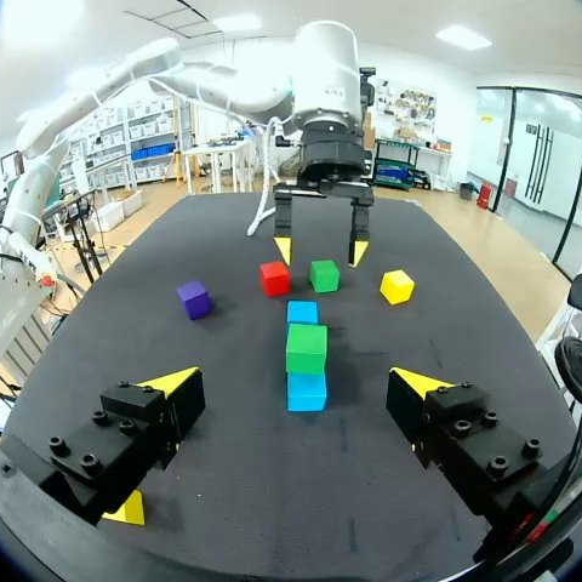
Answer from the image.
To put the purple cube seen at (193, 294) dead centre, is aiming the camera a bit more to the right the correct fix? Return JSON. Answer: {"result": "no"}
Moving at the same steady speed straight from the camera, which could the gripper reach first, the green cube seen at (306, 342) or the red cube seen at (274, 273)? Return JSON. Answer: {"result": "the green cube"}
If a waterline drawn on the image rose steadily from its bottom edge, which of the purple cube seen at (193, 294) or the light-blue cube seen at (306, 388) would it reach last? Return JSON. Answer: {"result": "the purple cube"}
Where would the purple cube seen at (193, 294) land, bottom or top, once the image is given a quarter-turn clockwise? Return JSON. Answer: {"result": "top"}
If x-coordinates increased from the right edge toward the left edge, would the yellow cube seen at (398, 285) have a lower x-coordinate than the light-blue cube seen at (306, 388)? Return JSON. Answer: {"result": "yes"}
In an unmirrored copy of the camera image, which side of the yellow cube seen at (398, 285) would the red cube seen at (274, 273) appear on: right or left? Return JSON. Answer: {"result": "left"}
